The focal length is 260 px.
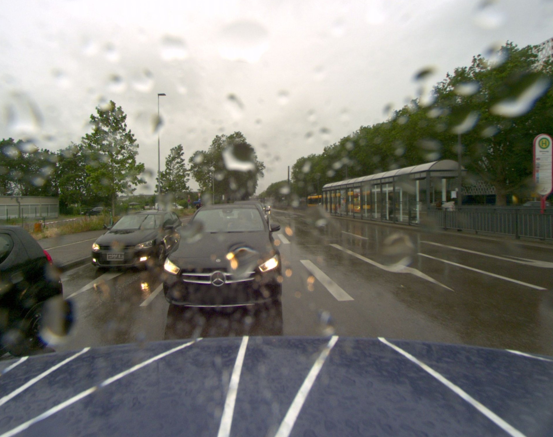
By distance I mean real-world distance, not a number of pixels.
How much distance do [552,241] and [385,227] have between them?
7.36m

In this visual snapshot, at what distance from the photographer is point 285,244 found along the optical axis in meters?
10.4

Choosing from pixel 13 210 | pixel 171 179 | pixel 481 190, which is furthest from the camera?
pixel 481 190

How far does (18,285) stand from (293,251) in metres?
7.37

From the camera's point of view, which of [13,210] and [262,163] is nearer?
[13,210]

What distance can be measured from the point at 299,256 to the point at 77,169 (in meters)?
60.5

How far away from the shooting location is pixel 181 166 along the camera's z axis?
96.8ft

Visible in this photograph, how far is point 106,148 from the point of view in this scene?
53.5 ft

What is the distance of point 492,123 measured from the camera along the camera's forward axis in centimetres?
3412

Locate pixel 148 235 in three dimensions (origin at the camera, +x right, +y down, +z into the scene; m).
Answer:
(-3.50, 0.45, 6.80)

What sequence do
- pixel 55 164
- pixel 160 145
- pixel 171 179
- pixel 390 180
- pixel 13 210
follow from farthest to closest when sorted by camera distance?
pixel 55 164, pixel 13 210, pixel 171 179, pixel 160 145, pixel 390 180

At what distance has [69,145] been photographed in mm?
53338

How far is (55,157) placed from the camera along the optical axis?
5142cm

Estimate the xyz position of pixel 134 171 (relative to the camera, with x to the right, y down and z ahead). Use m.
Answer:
(-10.28, -3.33, 17.71)

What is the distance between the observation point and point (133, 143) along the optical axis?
17.6 metres

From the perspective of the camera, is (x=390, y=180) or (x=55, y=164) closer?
(x=390, y=180)

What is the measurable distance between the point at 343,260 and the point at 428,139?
124 feet

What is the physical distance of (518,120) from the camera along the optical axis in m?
33.3

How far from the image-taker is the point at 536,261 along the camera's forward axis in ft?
24.1

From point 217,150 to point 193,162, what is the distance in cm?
929

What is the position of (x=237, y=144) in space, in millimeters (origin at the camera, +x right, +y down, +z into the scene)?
(-9248, -16693, 58758)

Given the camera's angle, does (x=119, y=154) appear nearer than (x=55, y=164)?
Yes

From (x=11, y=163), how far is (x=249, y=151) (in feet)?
177
